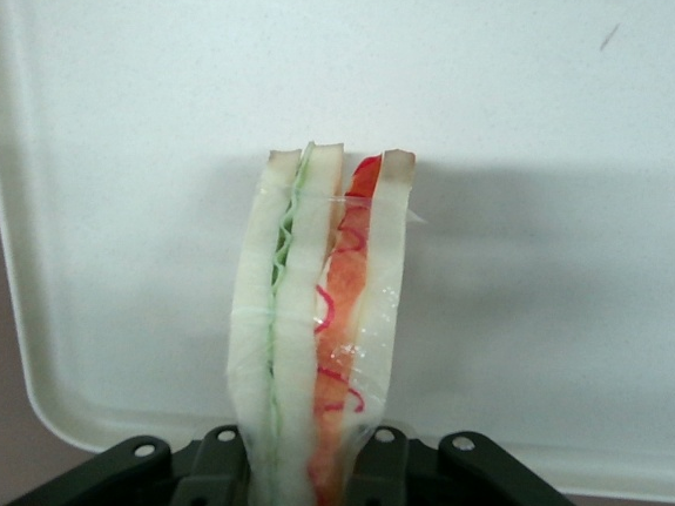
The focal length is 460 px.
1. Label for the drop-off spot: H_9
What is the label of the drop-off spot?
H_9
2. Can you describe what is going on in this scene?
A black gripper is at a clear-wrapped sandwich with pale bread and green, orange and red fillings. Behind it is a mostly empty white tray with rounded corners, and soft shadows fall across its surface.
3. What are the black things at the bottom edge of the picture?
They are the jaws of a gripper.
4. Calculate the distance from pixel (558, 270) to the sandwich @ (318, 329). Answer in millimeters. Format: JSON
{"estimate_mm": 134}
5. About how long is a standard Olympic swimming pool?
50 metres
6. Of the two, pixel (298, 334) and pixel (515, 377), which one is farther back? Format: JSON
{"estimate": "pixel (515, 377)"}
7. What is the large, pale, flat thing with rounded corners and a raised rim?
It looks like a white plastic tray.
